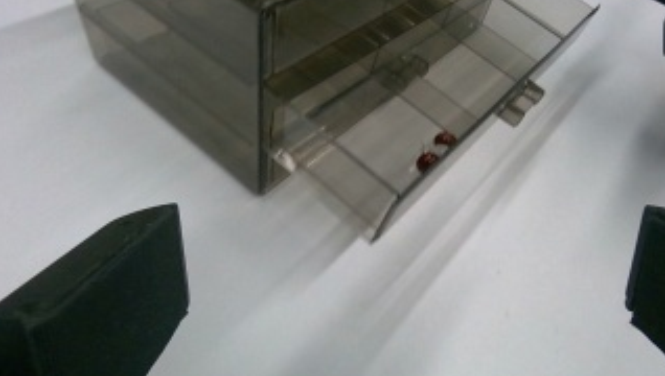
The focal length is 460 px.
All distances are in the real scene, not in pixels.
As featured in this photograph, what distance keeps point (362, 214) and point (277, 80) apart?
0.06m

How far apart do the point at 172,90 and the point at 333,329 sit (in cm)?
13.5

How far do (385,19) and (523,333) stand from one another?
16.3 cm

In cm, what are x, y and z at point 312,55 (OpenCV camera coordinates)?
(-0.8, -5.4, 18.6)

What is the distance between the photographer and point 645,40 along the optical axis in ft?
1.24

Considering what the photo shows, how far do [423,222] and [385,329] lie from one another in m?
0.06

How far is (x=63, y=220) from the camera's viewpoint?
210 millimetres

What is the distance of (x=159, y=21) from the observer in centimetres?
19.4

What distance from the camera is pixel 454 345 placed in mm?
200

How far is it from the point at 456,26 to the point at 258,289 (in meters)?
0.21

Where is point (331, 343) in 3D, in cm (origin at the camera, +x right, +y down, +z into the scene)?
(0.0, 6.7, 19.4)

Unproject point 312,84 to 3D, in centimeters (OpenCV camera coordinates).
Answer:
(-0.8, -4.5, 20.0)

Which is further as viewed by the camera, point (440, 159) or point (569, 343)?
point (569, 343)

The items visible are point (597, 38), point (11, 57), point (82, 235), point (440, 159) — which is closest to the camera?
point (440, 159)

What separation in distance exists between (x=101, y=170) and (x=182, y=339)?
0.10 metres

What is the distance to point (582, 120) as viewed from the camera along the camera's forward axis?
30.4 centimetres

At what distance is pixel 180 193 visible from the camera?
0.23 m

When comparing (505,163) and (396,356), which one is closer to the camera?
(396,356)

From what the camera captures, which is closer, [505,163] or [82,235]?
[82,235]

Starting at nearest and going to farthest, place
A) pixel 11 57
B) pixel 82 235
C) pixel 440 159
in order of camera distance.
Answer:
1. pixel 440 159
2. pixel 82 235
3. pixel 11 57

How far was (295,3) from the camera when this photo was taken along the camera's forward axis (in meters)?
0.16

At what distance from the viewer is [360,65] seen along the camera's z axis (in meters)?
0.23

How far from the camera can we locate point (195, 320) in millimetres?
192
